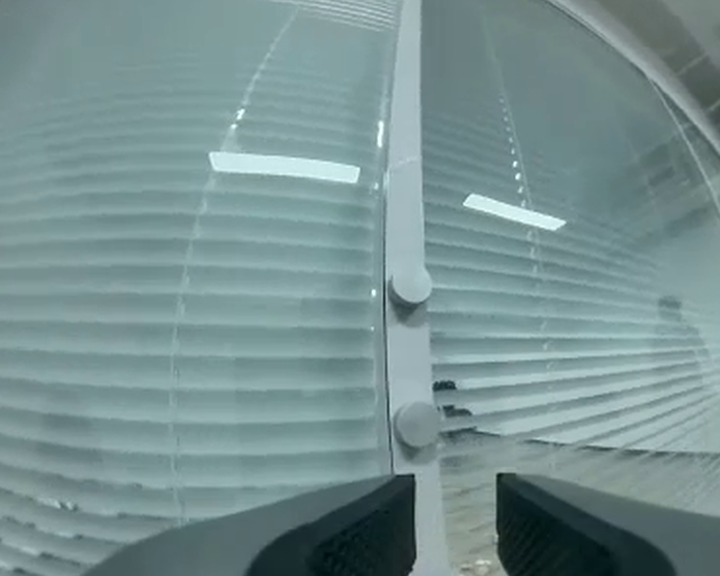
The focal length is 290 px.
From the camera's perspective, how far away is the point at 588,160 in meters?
0.393

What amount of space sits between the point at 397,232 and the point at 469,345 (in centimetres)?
11.7

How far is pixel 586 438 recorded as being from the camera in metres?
0.225

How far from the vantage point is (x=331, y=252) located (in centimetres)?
25.7

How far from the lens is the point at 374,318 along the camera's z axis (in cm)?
23.6

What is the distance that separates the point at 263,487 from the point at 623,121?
3.182 feet

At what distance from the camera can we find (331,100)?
322mm

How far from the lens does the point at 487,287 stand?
26.8cm

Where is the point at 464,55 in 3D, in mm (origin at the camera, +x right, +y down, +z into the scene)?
(145, -401, 418)

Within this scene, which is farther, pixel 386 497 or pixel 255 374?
pixel 255 374

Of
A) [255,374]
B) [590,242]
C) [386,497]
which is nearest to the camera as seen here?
[386,497]

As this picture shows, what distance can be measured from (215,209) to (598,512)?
30.8 cm

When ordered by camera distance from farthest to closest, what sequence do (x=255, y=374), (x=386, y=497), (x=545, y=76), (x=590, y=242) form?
(x=545, y=76) → (x=590, y=242) → (x=255, y=374) → (x=386, y=497)

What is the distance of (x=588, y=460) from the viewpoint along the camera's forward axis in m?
0.216

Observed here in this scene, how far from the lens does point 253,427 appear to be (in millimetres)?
201

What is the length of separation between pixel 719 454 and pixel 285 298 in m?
0.766

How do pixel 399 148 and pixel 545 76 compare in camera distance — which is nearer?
pixel 399 148

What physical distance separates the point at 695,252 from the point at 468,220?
2.154 feet

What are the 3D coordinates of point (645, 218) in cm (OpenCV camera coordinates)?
(51.3, -15.4, 37.9)

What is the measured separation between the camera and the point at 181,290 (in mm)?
231

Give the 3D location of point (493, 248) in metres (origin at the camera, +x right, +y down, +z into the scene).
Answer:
(0.137, -0.045, 0.286)

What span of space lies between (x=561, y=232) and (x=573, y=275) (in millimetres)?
61

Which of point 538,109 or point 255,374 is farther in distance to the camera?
point 538,109
